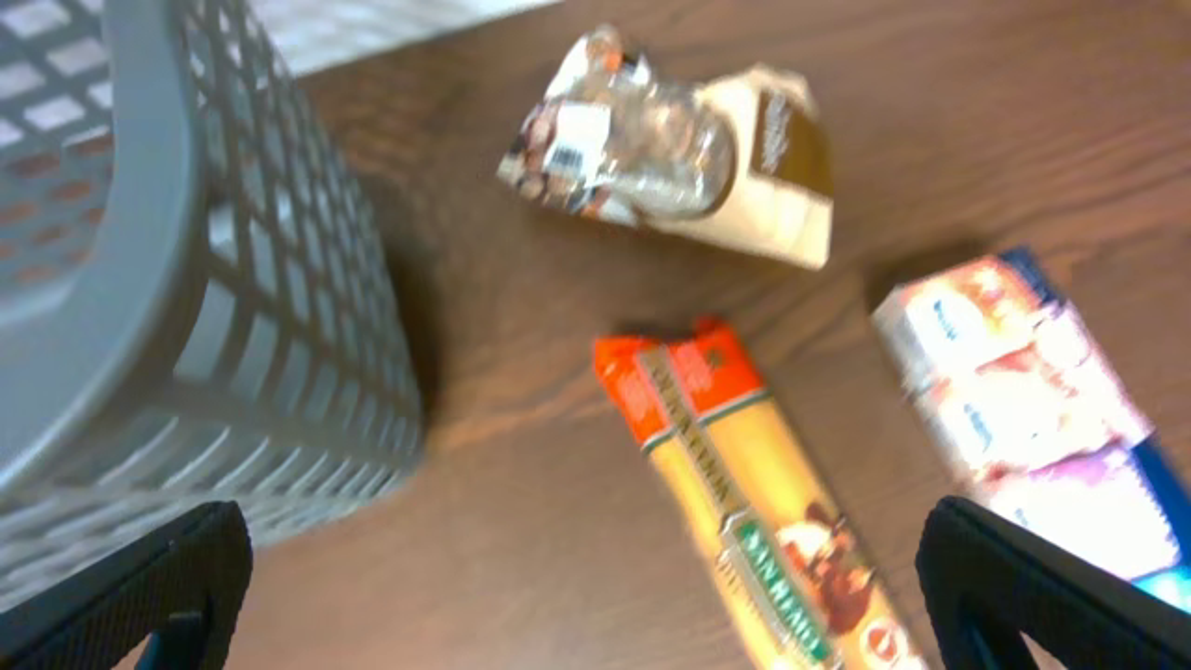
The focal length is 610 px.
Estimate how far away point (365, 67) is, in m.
0.511
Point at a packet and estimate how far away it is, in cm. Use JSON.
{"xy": [801, 587], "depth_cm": 29.0}
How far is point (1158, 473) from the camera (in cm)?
27.2
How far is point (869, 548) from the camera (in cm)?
32.9
